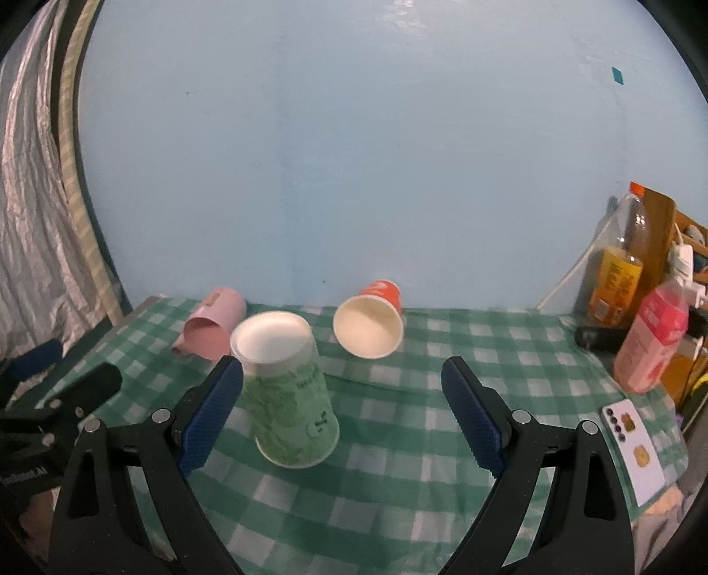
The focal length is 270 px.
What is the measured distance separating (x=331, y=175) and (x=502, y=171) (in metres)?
0.24

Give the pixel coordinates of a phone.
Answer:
(633, 447)

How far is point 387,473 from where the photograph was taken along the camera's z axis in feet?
0.67

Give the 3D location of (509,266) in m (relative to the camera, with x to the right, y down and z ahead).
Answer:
(0.264, -0.034, 0.378)

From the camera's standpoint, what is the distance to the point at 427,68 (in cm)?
26.2

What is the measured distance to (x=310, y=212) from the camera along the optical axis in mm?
389

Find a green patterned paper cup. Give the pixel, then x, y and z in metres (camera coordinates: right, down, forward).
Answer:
(290, 398), at (-0.037, 0.076, 0.175)

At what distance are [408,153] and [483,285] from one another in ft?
0.77

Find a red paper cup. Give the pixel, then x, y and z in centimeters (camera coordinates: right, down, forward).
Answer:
(372,323), at (4.1, 5.3, 39.8)

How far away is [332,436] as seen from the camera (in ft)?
0.75

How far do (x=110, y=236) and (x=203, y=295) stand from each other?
313 mm

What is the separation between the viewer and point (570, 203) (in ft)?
1.00

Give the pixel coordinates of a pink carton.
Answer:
(655, 341)

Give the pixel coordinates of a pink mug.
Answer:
[217, 330]

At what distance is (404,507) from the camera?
17.1 cm

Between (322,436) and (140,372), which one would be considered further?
(140,372)

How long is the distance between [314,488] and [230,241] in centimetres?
38.4

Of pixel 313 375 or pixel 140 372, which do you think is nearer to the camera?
pixel 313 375

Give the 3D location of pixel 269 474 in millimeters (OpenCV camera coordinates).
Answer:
(-69, 173, 203)

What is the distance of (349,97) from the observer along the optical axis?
0.985 ft

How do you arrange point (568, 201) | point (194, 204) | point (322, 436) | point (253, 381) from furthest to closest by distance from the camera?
point (194, 204), point (568, 201), point (322, 436), point (253, 381)

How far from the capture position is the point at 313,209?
1.268 ft
